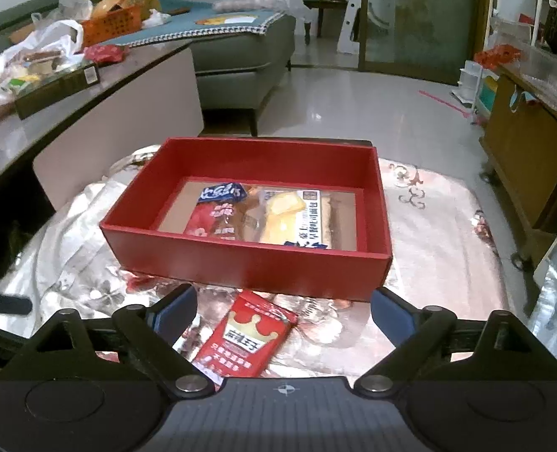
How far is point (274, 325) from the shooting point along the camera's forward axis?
0.271m

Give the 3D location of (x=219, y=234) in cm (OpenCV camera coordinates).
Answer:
(-6.2, 0.9, 32.8)

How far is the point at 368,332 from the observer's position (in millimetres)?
272

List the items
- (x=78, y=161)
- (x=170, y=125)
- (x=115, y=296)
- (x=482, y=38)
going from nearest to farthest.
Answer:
(x=115, y=296)
(x=78, y=161)
(x=170, y=125)
(x=482, y=38)

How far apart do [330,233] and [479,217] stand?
22.6 cm

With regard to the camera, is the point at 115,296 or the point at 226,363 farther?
the point at 115,296

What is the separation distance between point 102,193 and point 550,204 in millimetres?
844

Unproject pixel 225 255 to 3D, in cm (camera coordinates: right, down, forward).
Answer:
(-4.7, 2.6, 27.5)

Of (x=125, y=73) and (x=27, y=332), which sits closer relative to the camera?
(x=27, y=332)

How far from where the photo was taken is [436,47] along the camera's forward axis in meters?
1.485

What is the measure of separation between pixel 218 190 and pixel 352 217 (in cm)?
16.8

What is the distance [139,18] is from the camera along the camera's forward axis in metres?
0.972

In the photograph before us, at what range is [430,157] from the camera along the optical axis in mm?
987

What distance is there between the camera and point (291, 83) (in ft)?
5.008

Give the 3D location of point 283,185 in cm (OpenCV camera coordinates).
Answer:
(0.6, -5.5, 42.8)

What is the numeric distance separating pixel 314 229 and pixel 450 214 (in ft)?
0.656

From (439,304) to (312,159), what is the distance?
236 millimetres

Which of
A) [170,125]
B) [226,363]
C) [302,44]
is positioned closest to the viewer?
[226,363]

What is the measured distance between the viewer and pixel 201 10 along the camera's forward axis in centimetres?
139.0

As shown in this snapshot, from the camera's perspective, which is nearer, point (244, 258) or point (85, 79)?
point (244, 258)

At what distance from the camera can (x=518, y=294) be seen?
0.559 m

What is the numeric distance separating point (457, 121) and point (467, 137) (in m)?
0.157

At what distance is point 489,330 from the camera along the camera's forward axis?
0.226 feet
